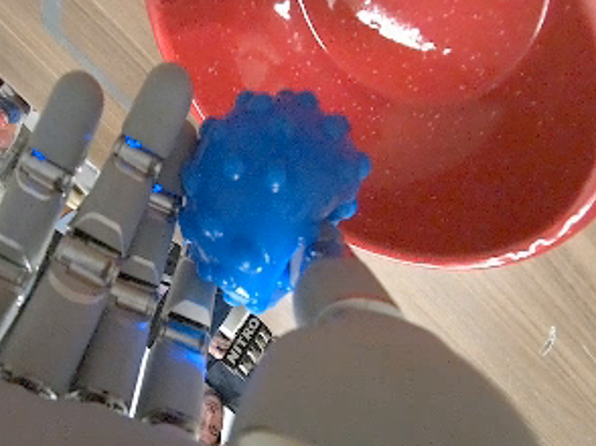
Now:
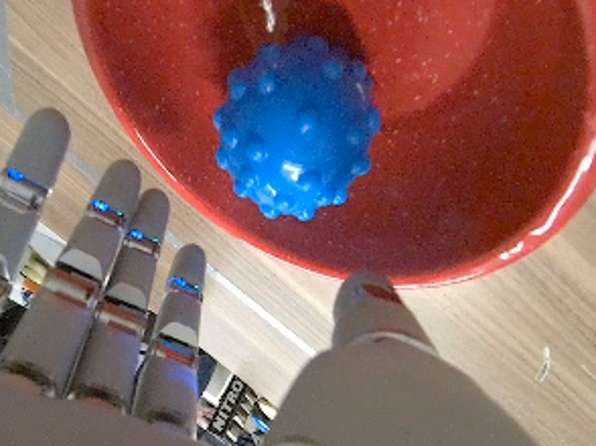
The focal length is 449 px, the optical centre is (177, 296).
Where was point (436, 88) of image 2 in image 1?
[482, 82]
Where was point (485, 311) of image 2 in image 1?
[500, 287]
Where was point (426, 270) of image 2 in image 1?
[445, 255]
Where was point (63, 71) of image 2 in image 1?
[115, 10]
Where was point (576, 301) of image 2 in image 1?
[586, 289]
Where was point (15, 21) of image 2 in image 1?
out of view
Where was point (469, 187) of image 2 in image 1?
[496, 183]
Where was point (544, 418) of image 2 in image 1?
[541, 388]
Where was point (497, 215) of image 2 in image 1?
[515, 216]
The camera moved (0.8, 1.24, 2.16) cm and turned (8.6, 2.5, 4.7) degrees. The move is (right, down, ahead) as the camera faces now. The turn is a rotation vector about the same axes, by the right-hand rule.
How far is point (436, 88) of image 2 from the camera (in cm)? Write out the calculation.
In image 1: (482, 82)
Lens distortion: small, but non-square pixels can throw off triangulation
Estimated depth ≈ 16.3 cm
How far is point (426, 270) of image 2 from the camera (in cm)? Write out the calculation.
In image 1: (445, 255)
Lens distortion: small
With the camera's turn undone = (445, 255) rotated by (-8.6, -2.5, -4.7) degrees = (416, 302)
Parallax in y = 302 − 270 = 32 px
Pixels from centre = 302 − 296 = 6 px
Depth = (focal length × move down − pixels from centre × move ahead) ÷ parallax = (449 × 1.24 − 6 × 2.16) ÷ 32 = (556.76 − 12.96) ÷ 32 = 543.8 ÷ 32 = 17.0 cm
